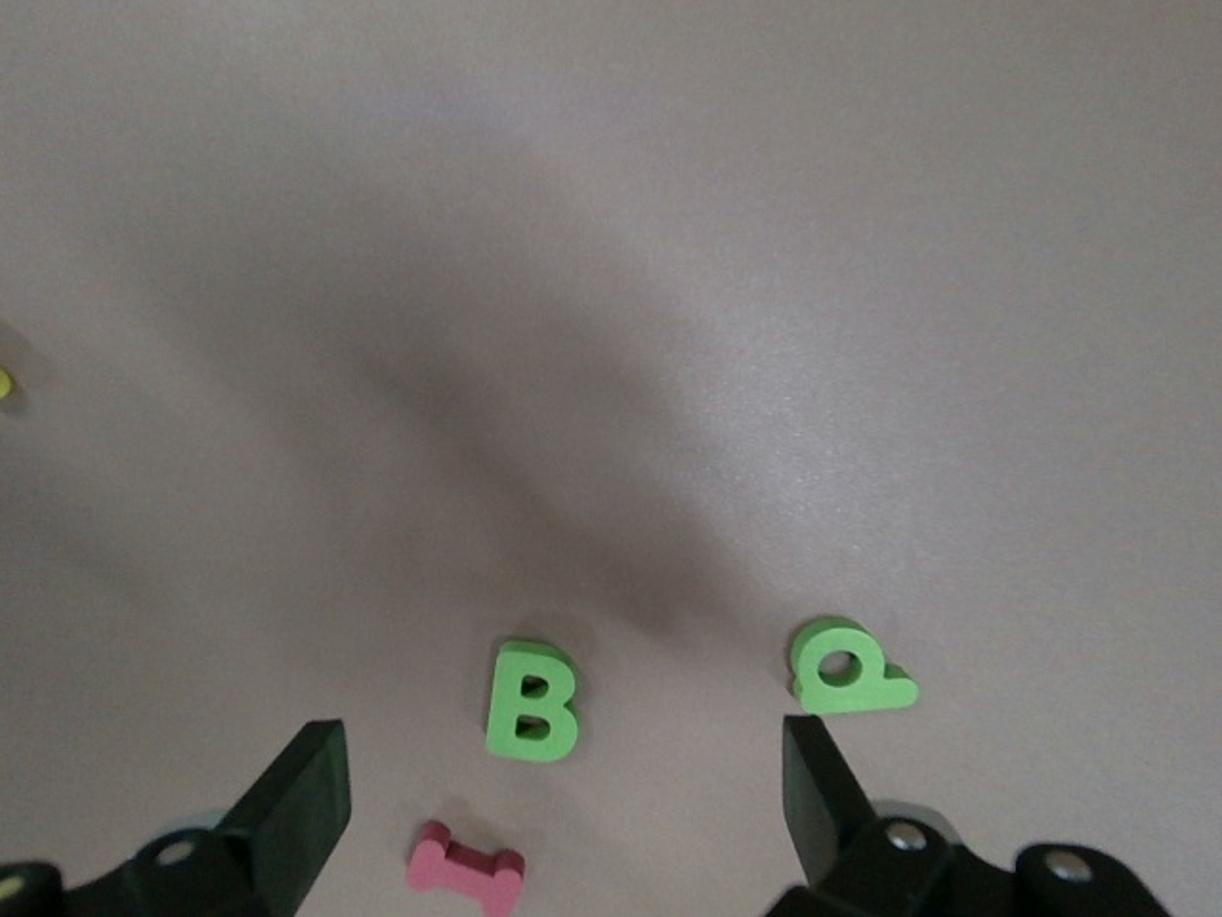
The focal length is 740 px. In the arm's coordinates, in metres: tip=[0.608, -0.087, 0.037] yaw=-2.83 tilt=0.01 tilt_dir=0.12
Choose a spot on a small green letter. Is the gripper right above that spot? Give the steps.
Small green letter: pixel (531, 725)
Going straight down, the gripper lands at: (575, 662)
Offset right in the image: about -0.014 m
Offset up in the image: about -0.020 m
Image right, in the arm's axes = (cos(yaw), sin(yaw)) = (cos(-2.83), sin(-2.83)) = (-0.952, -0.307)
Image up, in the arm's axes = (-sin(yaw), cos(yaw)) = (0.307, -0.952)
Move = offset right * image right + offset up * image up = -0.014 * (-0.952, -0.307) + (-0.020) * (0.307, -0.952) = (0.007, 0.023) m
Target = tip + move = (0.608, -0.087) + (0.007, 0.023) = (0.615, -0.064) m
Length of the move = sqrt(0.007^2 + 0.023^2) = 0.024 m
Lined up (within 0.02 m)? 0.024 >= 0.02, so no
